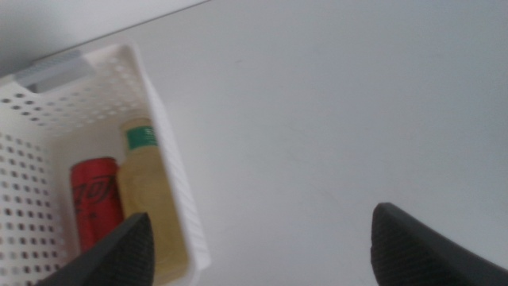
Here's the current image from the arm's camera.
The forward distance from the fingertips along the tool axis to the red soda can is 24.2 centimetres.
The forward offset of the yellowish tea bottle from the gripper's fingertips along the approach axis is 23.1 centimetres.
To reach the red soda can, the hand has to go left.
